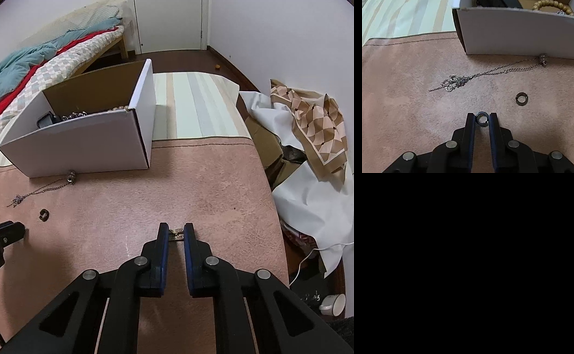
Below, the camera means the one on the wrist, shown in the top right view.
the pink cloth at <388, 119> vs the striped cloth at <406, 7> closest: The pink cloth.
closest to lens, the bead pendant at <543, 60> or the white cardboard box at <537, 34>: The white cardboard box.
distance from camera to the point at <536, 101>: 13.6cm.
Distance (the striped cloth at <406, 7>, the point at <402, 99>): 16.2cm.
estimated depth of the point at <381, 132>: 14.4cm.
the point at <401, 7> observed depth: 20.5cm.
